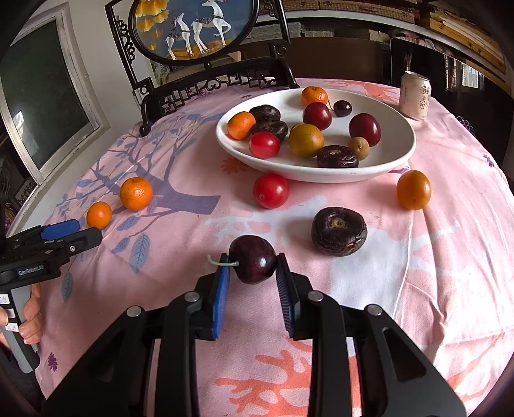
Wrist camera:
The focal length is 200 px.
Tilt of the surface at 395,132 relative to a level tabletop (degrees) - 41 degrees
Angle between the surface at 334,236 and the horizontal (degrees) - 10 degrees
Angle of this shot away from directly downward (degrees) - 42 degrees
